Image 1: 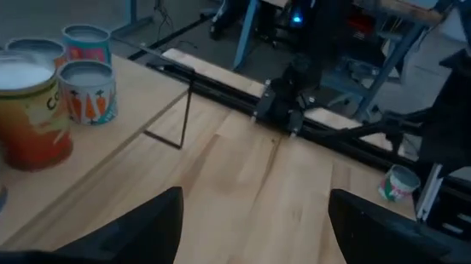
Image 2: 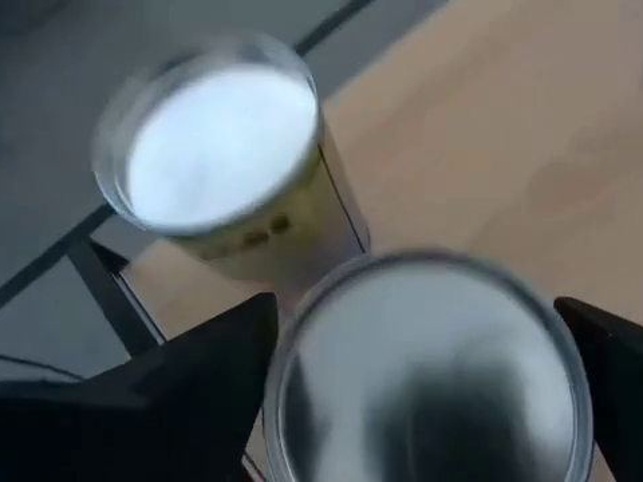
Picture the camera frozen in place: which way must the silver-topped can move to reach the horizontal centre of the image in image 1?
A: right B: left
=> A
